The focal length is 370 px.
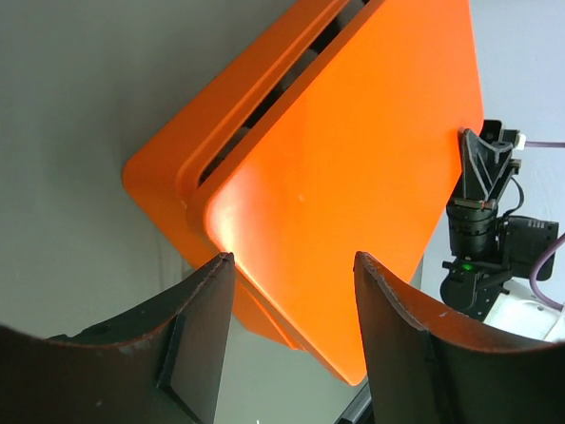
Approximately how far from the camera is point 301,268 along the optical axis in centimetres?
21.2

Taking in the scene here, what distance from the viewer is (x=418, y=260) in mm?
323

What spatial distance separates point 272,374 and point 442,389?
1.141 feet

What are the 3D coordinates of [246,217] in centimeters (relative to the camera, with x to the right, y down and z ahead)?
(-1.7, 0.3, 18.1)

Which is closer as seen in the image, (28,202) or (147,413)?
(147,413)

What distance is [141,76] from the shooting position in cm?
22.0

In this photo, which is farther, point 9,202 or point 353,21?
point 353,21

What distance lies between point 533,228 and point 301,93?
1.207 feet

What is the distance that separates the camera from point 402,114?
27.4 centimetres

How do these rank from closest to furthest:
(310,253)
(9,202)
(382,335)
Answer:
(382,335) < (9,202) < (310,253)

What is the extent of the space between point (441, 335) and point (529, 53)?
0.802 m

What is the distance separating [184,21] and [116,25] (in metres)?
0.049

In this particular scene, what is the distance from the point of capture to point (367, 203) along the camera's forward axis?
25.5 cm

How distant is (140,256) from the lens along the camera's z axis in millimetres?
235

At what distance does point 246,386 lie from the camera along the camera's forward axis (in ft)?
1.131

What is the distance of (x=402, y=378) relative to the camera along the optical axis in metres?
0.082

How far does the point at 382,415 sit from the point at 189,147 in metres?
0.154

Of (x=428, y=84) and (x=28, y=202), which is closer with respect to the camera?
(x=28, y=202)

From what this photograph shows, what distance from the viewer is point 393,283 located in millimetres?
108

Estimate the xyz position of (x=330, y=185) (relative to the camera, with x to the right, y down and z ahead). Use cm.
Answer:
(2.9, -1.6, 22.4)

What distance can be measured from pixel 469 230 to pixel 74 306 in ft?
1.359

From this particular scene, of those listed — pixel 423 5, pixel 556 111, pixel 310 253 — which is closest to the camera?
pixel 310 253

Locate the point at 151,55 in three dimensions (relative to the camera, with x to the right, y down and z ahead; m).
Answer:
(-0.078, -0.094, 0.224)
